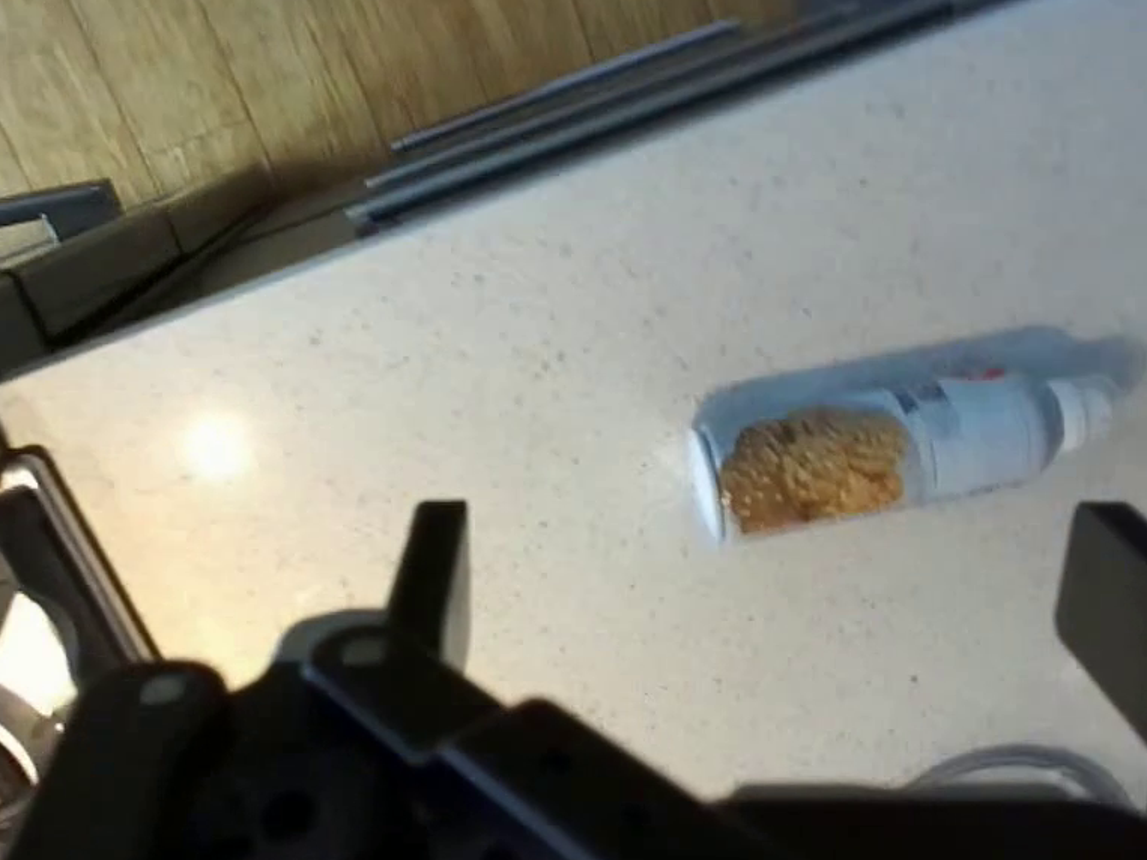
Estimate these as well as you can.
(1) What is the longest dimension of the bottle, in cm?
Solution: 19.4 centimeters.
